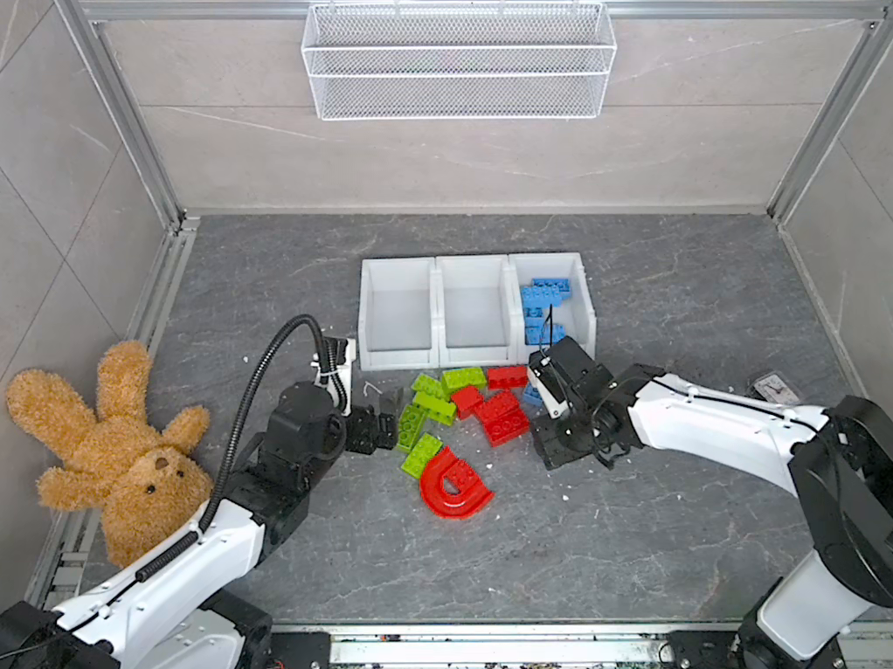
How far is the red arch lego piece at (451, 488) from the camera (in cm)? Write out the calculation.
Actual size ≈ 9.7 cm
Edges: (426, 462), (476, 513)
Size in pixels = √((476 − 426)² + (513 − 462)²) = 71 px
Focal length ≈ 640 px
Depth = focal length × actual size / size in pixels = 640 × 9.7 / 71 = 87.4 cm
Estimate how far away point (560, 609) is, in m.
0.80
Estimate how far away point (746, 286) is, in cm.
112.8
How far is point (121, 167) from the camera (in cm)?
110.0
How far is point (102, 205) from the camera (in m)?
1.03
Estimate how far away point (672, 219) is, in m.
1.23
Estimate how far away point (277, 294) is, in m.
1.11
